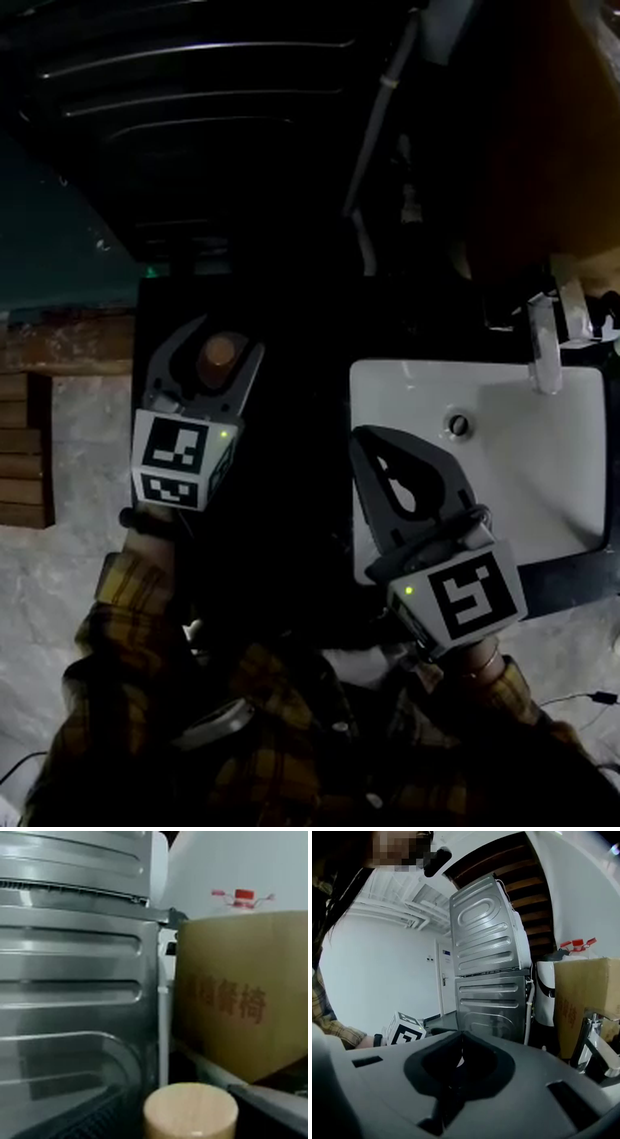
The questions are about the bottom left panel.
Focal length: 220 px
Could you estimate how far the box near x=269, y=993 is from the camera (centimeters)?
~46.0 centimeters
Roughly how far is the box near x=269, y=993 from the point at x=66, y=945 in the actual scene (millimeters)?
~438 millimeters
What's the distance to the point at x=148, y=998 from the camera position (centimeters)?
~47.2 centimeters
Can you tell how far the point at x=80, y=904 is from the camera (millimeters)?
~394 millimeters
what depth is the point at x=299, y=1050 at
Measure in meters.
~0.393 meters
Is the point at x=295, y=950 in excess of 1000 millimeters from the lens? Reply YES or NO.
NO
